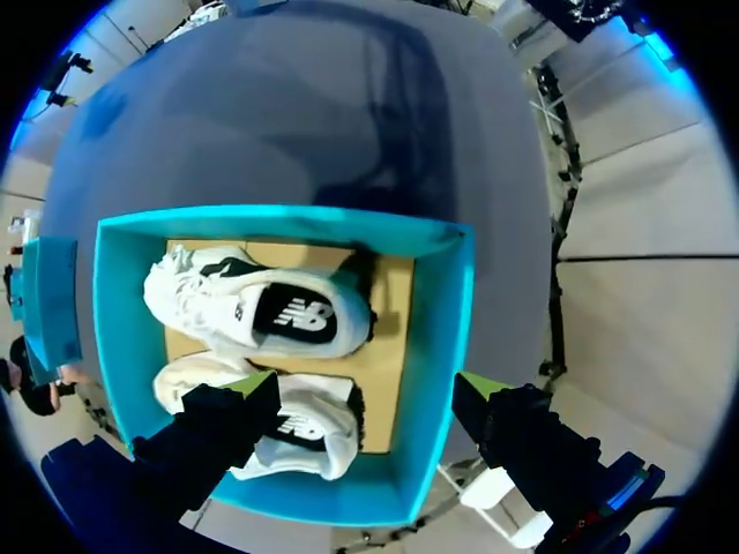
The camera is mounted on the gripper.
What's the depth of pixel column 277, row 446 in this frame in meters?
~0.225 m
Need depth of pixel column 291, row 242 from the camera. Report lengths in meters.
~0.267 m
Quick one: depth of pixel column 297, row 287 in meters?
~0.246 m
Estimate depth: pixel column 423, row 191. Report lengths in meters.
~0.297 m
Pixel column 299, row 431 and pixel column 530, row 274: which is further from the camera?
pixel column 530, row 274
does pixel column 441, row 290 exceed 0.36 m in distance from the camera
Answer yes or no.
no
